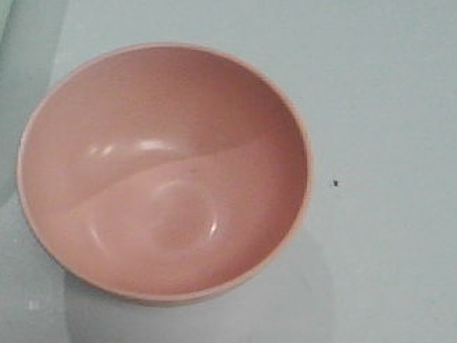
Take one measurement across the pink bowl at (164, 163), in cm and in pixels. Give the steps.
Real size ≈ 13.2 cm
Opposite edges: (18, 173), (310, 173)
Size in the image = 310 − 18 = 292 px
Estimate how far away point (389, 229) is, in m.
0.357
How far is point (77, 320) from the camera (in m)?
0.346
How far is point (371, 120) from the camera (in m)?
0.384
